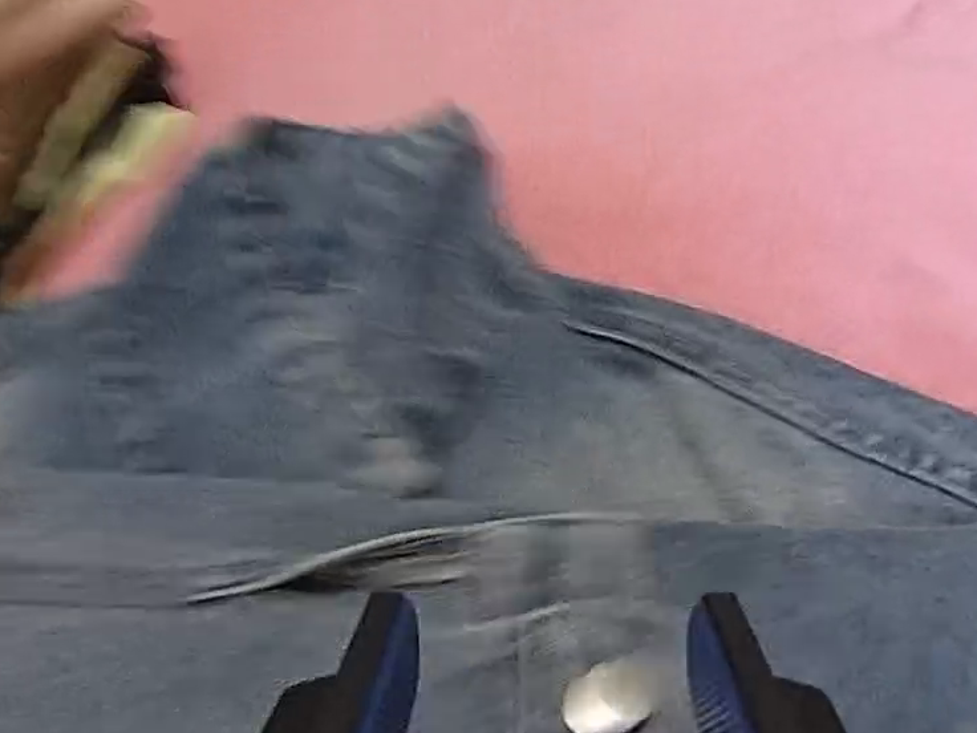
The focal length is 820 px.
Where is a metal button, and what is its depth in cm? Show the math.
Location: (609, 704)
Edges: (560, 717), (655, 686)
Apparent size = √((655 − 560)² + (717 − 686)²) = 100 px
Real size ≈ 2.2 cm
Distance from the camera = focal length × real size ÷ apparent size = 820 × 2.2 ÷ 100 = 18.0 cm
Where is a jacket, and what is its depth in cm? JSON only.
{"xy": [814, 445], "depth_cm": 21.4}
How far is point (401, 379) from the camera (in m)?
0.235
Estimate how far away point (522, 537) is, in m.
0.202
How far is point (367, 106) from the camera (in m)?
0.379
